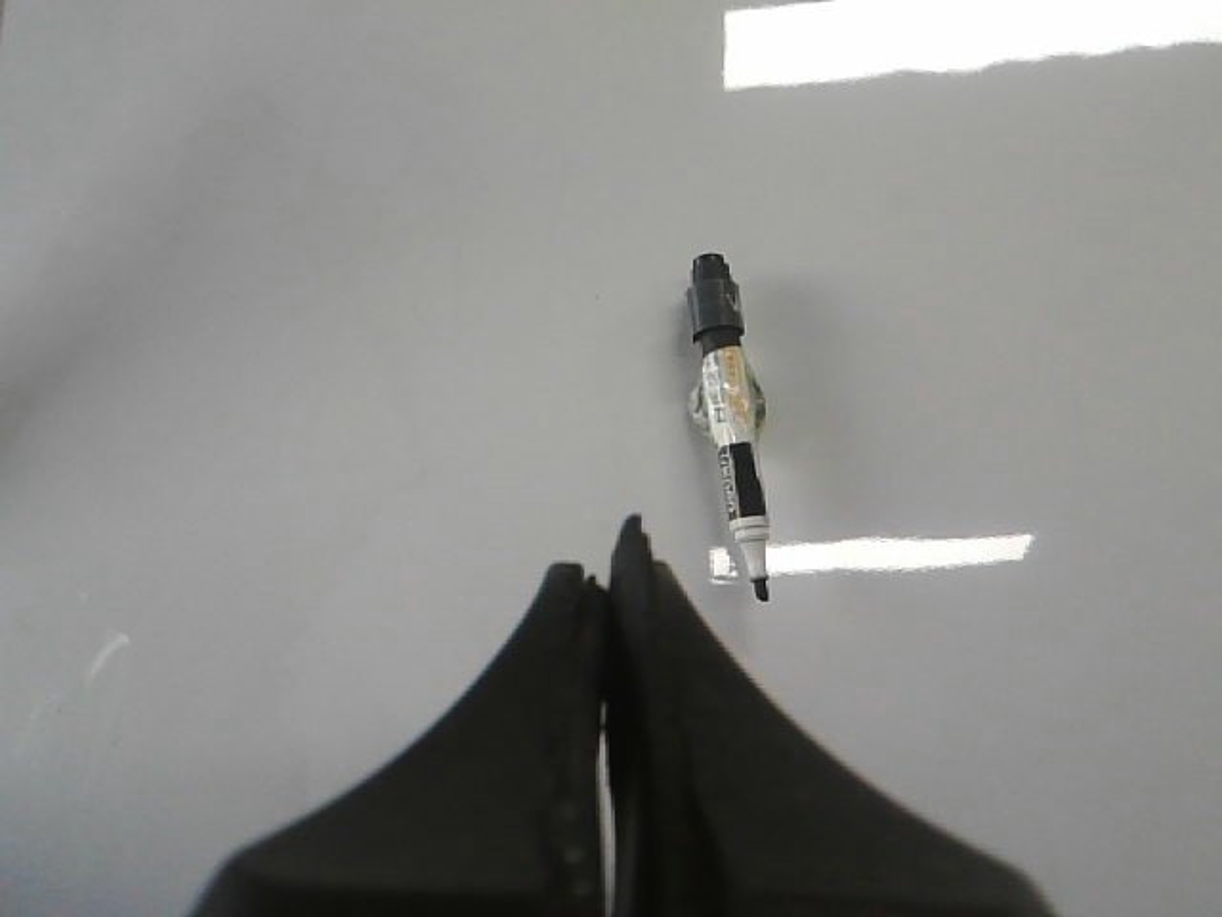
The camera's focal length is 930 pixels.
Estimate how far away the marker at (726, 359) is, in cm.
36.8
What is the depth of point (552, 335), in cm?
39.5
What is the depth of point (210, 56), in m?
0.435
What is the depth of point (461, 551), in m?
0.374
